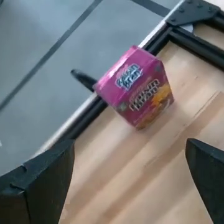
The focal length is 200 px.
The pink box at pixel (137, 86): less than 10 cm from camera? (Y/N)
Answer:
N
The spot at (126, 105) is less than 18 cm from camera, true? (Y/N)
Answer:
N
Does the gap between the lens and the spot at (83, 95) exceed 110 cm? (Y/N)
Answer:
Y
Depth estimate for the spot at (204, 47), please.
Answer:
About 31.2 cm from the camera.
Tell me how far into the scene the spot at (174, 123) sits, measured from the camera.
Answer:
Looks like 30.7 cm.
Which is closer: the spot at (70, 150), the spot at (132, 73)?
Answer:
The spot at (70, 150) is closer.
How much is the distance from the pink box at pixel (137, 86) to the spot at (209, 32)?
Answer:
19.8 cm
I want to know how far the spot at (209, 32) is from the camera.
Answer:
The camera is 32.7 cm from the spot at (209, 32).
